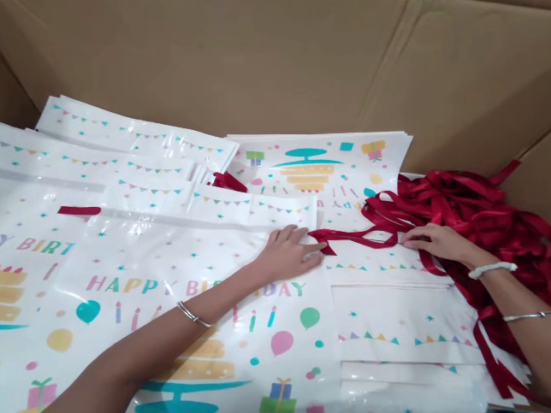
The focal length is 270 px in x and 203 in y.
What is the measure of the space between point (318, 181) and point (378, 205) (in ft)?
0.538

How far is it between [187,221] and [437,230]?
1.425 ft

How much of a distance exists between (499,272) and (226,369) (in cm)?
40.1

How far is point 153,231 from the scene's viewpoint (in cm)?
46.1

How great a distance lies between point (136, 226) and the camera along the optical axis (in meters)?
0.458

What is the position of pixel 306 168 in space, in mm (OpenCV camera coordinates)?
(75, -121, 685)

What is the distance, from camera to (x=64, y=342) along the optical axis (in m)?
0.314

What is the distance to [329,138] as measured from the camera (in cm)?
62.4

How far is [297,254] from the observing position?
0.411m

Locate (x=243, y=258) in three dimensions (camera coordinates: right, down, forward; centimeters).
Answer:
(-5.4, 11.5, 43.5)

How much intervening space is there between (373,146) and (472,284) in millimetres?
413

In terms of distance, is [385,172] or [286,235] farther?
[385,172]

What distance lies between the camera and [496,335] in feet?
1.217

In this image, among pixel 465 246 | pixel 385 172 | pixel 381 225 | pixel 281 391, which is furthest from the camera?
pixel 385 172

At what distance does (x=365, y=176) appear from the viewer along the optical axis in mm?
664

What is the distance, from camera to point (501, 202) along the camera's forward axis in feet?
1.851

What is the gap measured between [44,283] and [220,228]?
0.281 m

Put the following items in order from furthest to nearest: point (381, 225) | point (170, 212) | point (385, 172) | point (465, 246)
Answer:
point (385, 172), point (381, 225), point (170, 212), point (465, 246)

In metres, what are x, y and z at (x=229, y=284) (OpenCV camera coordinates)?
(-0.067, 0.148, 0.368)

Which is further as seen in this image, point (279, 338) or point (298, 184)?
point (298, 184)

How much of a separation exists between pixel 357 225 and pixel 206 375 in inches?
16.63

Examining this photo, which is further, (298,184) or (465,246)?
(298,184)

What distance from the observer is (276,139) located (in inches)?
25.31
